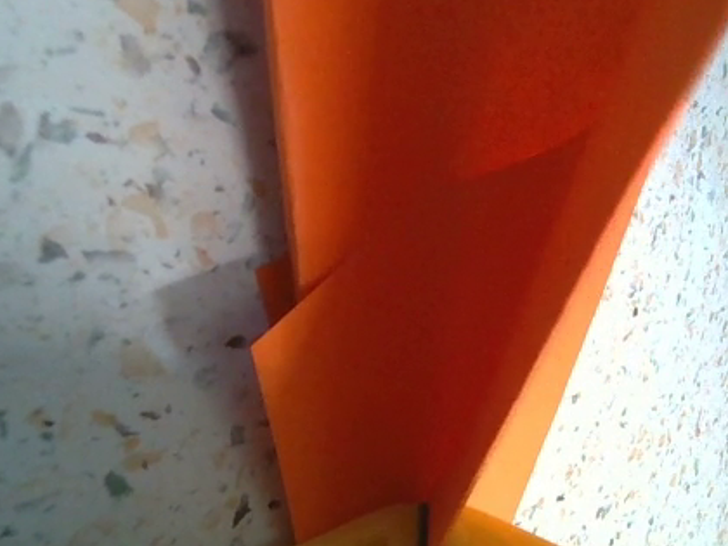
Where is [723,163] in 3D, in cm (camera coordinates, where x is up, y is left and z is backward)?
(2.6, -8.6, -15.5)

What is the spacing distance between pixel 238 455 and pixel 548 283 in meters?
0.04

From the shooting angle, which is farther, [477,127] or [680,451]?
[680,451]

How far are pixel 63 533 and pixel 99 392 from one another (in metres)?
0.01

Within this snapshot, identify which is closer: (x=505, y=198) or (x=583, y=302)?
(x=505, y=198)

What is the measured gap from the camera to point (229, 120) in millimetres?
67

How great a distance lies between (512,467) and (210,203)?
0.07 m

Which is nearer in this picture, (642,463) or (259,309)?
(259,309)

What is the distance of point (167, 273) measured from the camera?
6.5 cm

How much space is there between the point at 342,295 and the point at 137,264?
2.2 cm

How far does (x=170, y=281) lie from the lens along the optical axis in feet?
0.21

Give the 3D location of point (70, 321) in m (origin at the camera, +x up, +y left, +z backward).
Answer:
(-0.004, 0.025, -0.059)

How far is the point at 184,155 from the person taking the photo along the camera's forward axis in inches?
2.52

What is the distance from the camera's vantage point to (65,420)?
6.0 centimetres

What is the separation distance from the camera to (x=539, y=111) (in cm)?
7.8

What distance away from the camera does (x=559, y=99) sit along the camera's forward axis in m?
0.08

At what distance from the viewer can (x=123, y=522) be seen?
66 millimetres

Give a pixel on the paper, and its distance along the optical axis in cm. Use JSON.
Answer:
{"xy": [455, 141], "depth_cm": 7.8}
